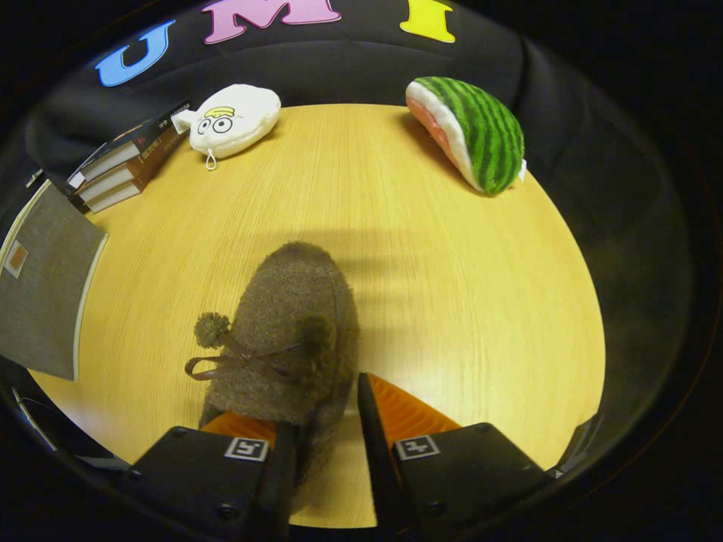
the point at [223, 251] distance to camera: 228 mm
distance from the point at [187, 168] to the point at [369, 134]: 327 mm
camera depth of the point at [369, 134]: 353 mm
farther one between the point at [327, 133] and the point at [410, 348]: the point at [327, 133]
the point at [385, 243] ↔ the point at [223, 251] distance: 166 mm
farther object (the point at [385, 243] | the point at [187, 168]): the point at [187, 168]
